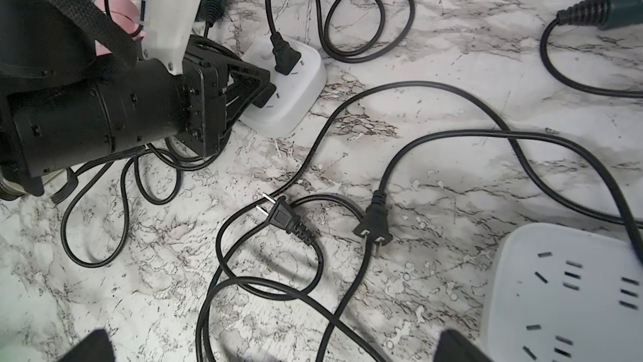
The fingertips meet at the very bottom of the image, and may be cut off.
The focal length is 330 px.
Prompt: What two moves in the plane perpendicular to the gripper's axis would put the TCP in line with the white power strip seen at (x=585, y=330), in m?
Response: The in-plane displacement from the gripper axis to the white power strip seen at (x=585, y=330) amounts to 0.175m right and 0.076m down.

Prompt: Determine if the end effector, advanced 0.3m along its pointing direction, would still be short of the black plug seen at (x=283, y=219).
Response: Nope

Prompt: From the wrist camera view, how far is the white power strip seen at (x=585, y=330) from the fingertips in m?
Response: The fingertips are 0.203m from the white power strip seen at (x=585, y=330).

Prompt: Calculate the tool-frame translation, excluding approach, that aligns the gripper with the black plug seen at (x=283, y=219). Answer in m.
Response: To line the gripper up with the black plug seen at (x=283, y=219) in its own frame, it should move 0.005m right and 0.087m down.

